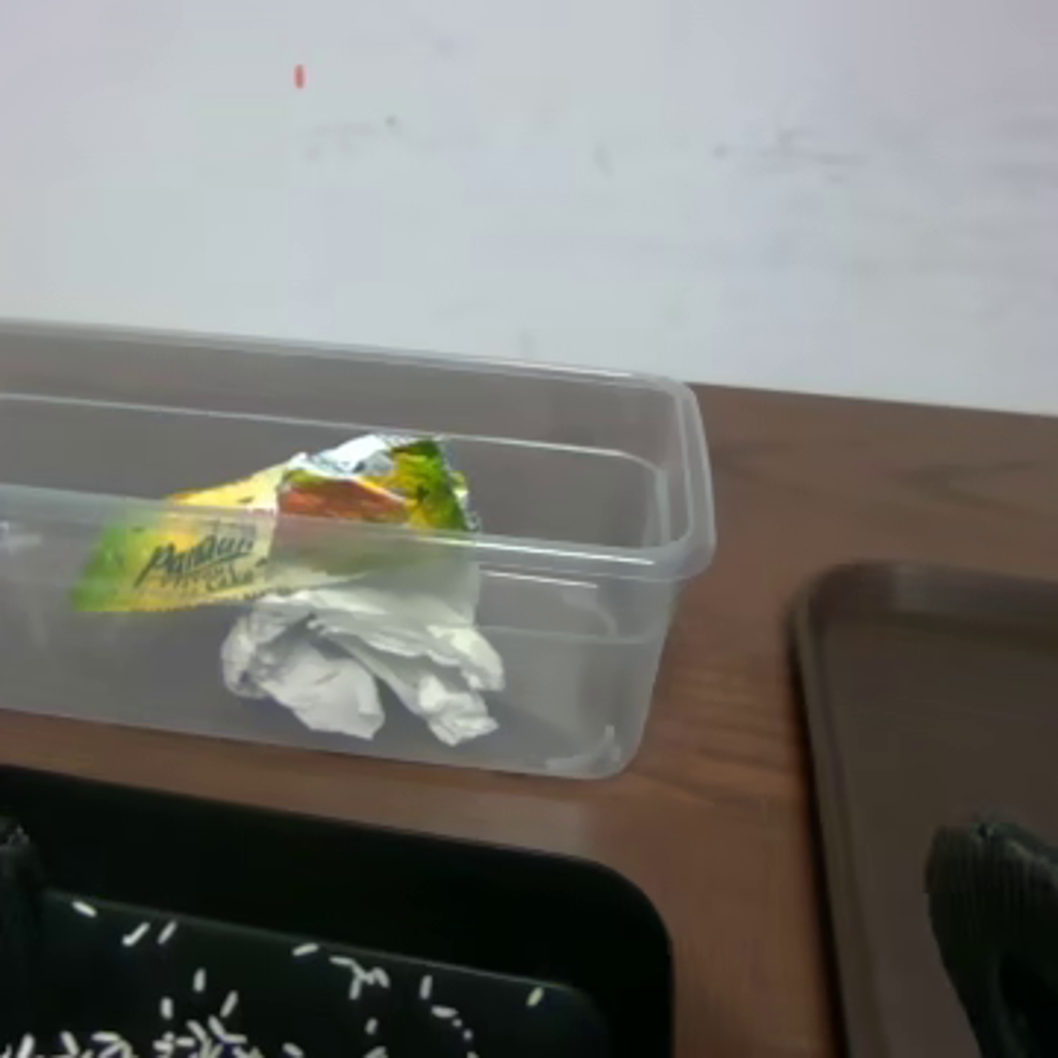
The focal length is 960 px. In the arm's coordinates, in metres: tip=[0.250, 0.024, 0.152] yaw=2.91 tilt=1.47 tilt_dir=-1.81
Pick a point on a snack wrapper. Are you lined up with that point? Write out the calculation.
Snack wrapper: pixel (224, 553)
Going straight down, the gripper lands: below the picture
Gap right in the picture ≈ -0.072 m
Gap up in the picture ≈ 0.175 m
Picture right, in the arm's axes = (cos(yaw), sin(yaw)) = (cos(2.91), sin(2.91)) = (-0.973, 0.230)
Picture up, in the arm's axes = (-sin(yaw), cos(yaw)) = (-0.230, -0.973)
Move = gap right · picture right + gap up · picture up = -0.072 · (-0.973, 0.230) + 0.175 · (-0.230, -0.973) = (0.030, -0.187) m
Goal = tip + move = (0.250, 0.024) + (0.030, -0.187) = (0.280, -0.163) m
Distance to move = √(0.030² + (-0.187)²) = 0.189 m
Lined up (within 0.02 m)? 0.189 ≥ 0.02, so no
